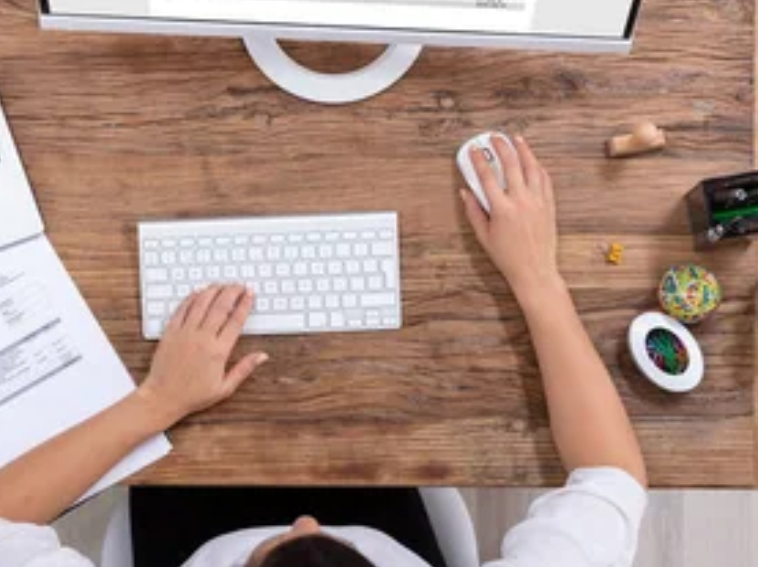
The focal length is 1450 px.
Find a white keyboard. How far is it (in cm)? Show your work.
Location: (277, 269)
Endpoints: (143, 264), (398, 278)
Size in the image = sqrt((398 - 143)^2 + (278 - 264)^2) = 255 px
Physical size ≈ 27.4 cm
Depth = focal length * physical size / size in the image = 1450 * 27.4 / 255 = 155.8 cm
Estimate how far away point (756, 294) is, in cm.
155.8
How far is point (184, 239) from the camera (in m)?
1.564
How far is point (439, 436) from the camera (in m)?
1.559
